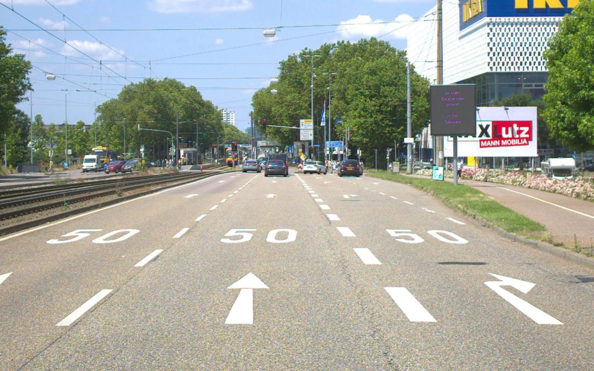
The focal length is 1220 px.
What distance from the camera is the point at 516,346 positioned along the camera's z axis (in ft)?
33.7

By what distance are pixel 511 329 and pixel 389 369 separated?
97.6 inches

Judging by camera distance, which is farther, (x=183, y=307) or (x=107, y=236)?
(x=107, y=236)

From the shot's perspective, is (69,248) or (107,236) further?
(107,236)

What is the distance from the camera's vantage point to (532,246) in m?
21.5

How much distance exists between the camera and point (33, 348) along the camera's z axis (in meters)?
10.1

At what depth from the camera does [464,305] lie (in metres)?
13.1

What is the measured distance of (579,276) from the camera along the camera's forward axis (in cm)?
1635

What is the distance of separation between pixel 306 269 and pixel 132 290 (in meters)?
3.49

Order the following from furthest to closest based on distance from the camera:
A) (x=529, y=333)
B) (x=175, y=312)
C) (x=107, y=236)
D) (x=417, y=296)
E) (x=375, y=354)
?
(x=107, y=236) > (x=417, y=296) > (x=175, y=312) > (x=529, y=333) > (x=375, y=354)

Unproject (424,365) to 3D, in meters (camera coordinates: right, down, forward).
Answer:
(0.97, 1.37, 9.30)

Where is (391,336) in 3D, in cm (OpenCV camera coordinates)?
(84, 133, 1079)

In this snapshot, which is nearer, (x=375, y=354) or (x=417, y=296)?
(x=375, y=354)

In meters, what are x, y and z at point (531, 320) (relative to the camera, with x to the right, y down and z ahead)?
(2.28, 1.31, 11.81)

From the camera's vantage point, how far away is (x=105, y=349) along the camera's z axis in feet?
33.0

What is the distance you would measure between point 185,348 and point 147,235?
14.1 meters

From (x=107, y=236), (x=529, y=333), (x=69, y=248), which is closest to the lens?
(x=529, y=333)

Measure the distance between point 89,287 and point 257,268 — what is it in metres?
3.06

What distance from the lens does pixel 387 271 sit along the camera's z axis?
16881 millimetres

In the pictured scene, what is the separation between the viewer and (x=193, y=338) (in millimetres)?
10639

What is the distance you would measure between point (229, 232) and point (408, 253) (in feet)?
20.7

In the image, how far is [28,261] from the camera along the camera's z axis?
60.9ft

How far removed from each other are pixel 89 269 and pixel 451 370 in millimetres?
8931
